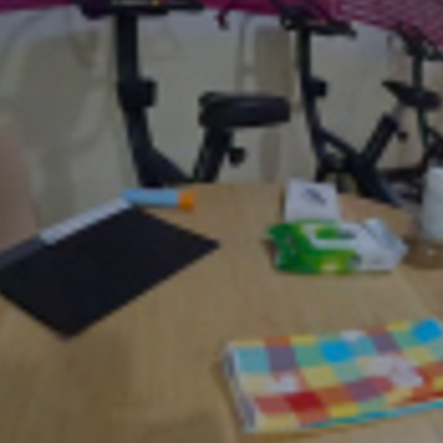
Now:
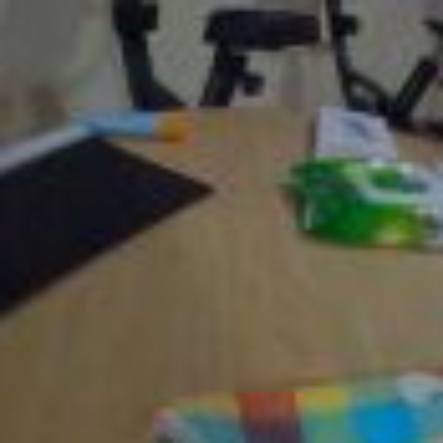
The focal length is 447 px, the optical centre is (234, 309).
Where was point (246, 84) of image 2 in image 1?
[232, 154]
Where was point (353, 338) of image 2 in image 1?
[304, 320]
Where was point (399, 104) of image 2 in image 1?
[364, 158]
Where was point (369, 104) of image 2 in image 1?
[337, 160]
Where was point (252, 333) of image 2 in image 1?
[249, 318]
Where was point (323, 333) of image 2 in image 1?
[287, 318]
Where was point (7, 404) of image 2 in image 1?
[125, 352]
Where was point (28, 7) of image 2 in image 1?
[39, 78]
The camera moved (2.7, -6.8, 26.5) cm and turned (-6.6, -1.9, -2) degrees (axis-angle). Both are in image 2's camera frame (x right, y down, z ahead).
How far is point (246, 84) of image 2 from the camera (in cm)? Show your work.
Same point in image 1: (232, 154)
Lens distortion: too large to triangulate
Estimated depth ≈ 100.4 cm
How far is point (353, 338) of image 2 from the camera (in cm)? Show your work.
Same point in image 1: (304, 320)
Lens distortion: small
Without the rotation = (304, 320) rotated by (6.6, 1.9, 2) degrees = (320, 271)
Shift in y = 271 - 338 = -67 px
Pixels from centre = 271 - 309 = -38 px
Depth = (focal length · move down - pixels from centre · move ahead) / shift = (447 · (-6.8) - (-38) · 26.5) / (-67) = (-3039.6 - (-1007)) / (-67) = -2032.6 / (-67) = 30.3 cm
